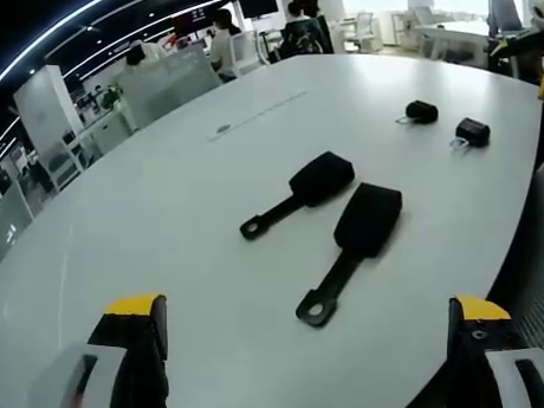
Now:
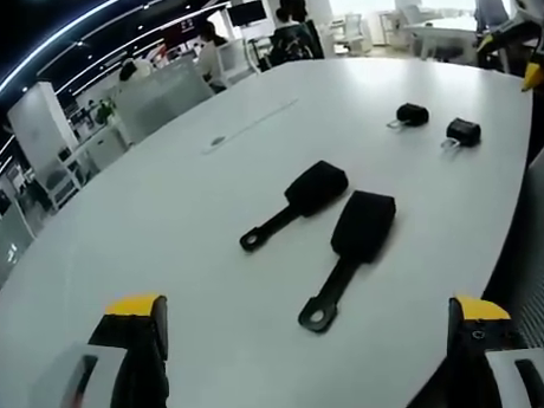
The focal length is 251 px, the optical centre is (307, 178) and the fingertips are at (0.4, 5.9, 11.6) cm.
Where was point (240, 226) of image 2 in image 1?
[242, 215]
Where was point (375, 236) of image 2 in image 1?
[380, 230]
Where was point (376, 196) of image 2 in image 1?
[383, 190]
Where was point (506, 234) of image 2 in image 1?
[513, 236]
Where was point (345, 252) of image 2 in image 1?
[348, 245]
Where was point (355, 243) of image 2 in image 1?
[359, 236]
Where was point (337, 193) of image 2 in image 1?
[343, 184]
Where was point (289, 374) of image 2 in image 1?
[284, 370]
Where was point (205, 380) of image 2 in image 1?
[199, 373]
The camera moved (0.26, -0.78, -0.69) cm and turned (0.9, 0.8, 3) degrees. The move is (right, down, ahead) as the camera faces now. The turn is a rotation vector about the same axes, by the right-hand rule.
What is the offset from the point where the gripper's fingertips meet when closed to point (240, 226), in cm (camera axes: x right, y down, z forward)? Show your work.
In image 1: (242, 215)
Lens distortion: small
Without the rotation = (242, 215) rotated by (-0.9, -0.8, -3) degrees = (240, 223)
Disparity in y = 223 - 226 = -3 px, too small to triangulate
Depth by eye ~ 32.7 cm
Right of the camera ~ -9.0 cm
Down from the camera ~ 6.5 cm
From the fingertips = (right, down, depth) - fingertips = (-9.0, 6.5, 32.7) - (0.4, 5.9, 11.6) = (-9.4, 0.6, 21.1) cm
Is that point where the fingertips would close? no
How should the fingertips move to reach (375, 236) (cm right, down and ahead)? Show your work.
In image 1: (380, 230)
Lens distortion: small
Without the rotation = (380, 230) rotated by (-0.9, -0.8, -3) degrees = (379, 230)
Disparity in y = 230 - 236 = -6 px, too small to triangulate
Depth by eye ~ 23.1 cm
Right of the camera ~ 6.6 cm
Down from the camera ~ 5.7 cm
From the fingertips = (right, down, depth) - fingertips = (6.6, 5.7, 23.1) - (0.4, 5.9, 11.6) = (6.2, -0.2, 11.5) cm
Is that point where the fingertips would close? no
